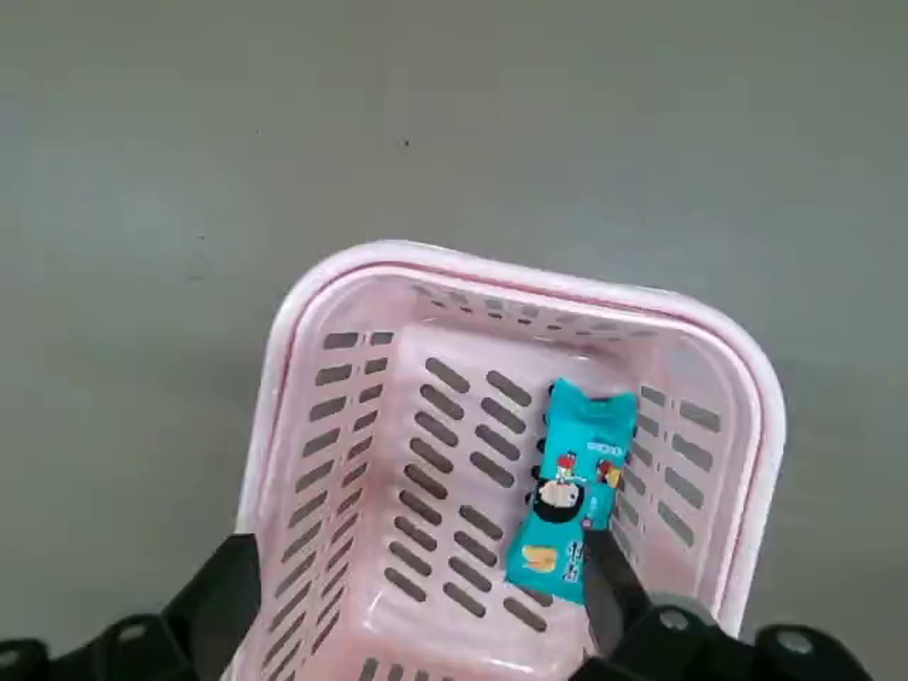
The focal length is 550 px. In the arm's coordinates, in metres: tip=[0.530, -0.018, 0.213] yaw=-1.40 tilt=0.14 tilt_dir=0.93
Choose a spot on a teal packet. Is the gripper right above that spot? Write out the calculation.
Teal packet: pixel (571, 491)
Going straight down, the gripper lands at: (475, 421)
Offset right in the picture ≈ 0.059 m
Offset up in the picture ≈ -0.036 m
Picture right, in the arm's axes = (cos(yaw), sin(yaw)) = (cos(-1.40), sin(-1.40)) = (0.170, -0.985)
Picture up, in the arm's axes = (-sin(yaw), cos(yaw)) = (0.985, 0.170)
Move = offset right × picture right + offset up × picture up = 0.059 × (0.170, -0.985) + (-0.036) × (0.985, 0.170) = (-0.025, -0.064) m
New position = tip + move = (0.530, -0.018) + (-0.025, -0.064) = (0.505, -0.082) m
Distance to move = √((-0.025)² + (-0.064)²) = 0.069 m
Lined up (within 0.02 m)? 0.069 ≥ 0.02, so no
